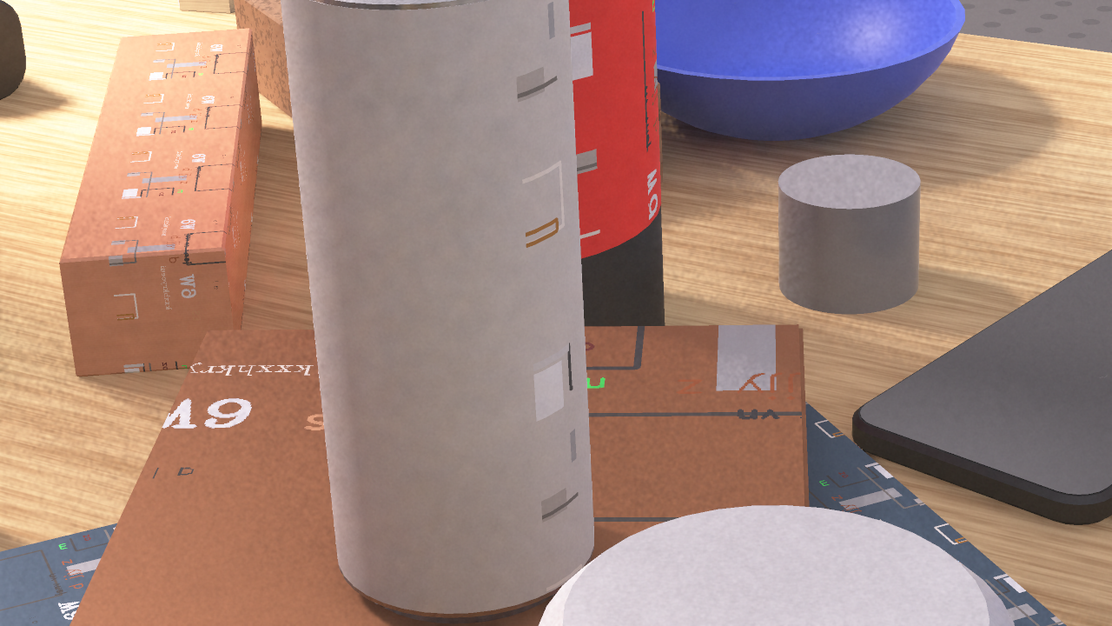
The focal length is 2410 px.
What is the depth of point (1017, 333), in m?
0.655
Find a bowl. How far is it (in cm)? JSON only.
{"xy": [796, 52], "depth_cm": 87.0}
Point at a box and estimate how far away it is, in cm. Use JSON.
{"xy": [164, 203], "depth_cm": 69.4}
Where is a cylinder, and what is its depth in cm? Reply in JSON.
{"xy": [849, 233], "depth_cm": 67.9}
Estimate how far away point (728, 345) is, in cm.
58.4
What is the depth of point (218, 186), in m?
0.704
